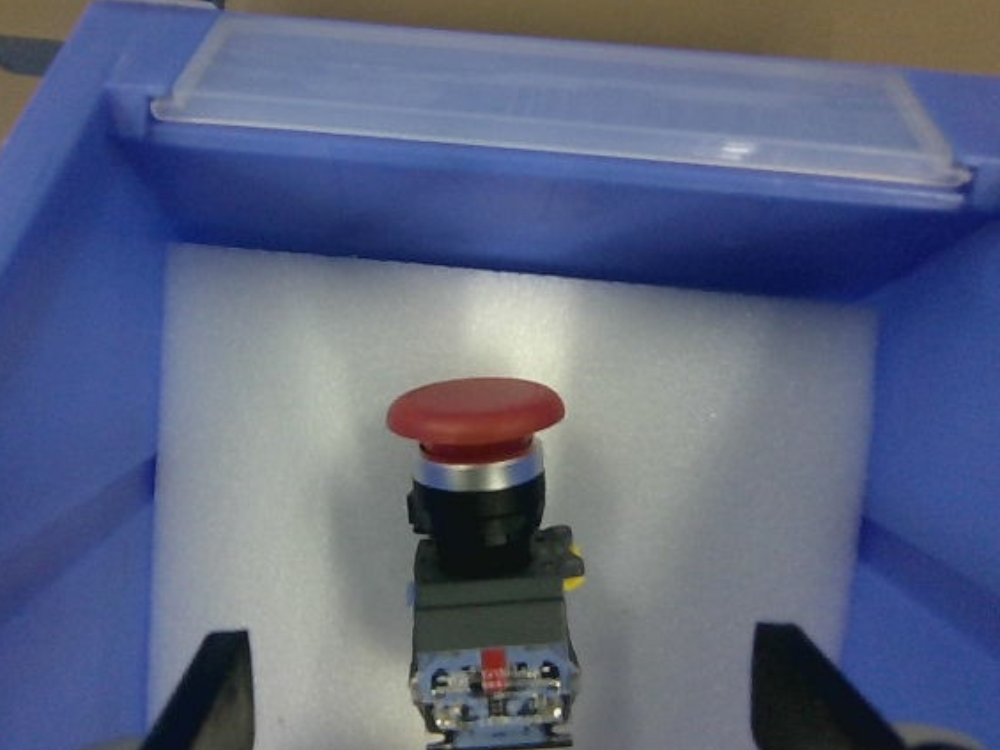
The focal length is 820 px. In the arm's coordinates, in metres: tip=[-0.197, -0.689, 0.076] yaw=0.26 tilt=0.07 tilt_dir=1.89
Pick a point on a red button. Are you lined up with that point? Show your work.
Red button: pixel (478, 420)
Going straight down, the gripper lands at: (494, 624)
Error right in the image ≈ -0.003 m
Error up in the image ≈ 0.043 m
Image right, in the arm's axes = (cos(yaw), sin(yaw)) = (cos(0.26), sin(0.26)) = (0.966, 0.257)
Image up, in the arm's axes = (-sin(yaw), cos(yaw)) = (-0.257, 0.966)
Move = error right * image right + error up * image up = -0.003 * (0.966, 0.257) + 0.043 * (-0.257, 0.966) = (-0.014, 0.041) m
Target = tip + move = (-0.197, -0.689) + (-0.014, 0.041) = (-0.211, -0.648) m
Length of the move = sqrt((-0.014)^2 + 0.041^2) = 0.043 m
Lined up (within 0.02 m)? 0.043 >= 0.02, so no
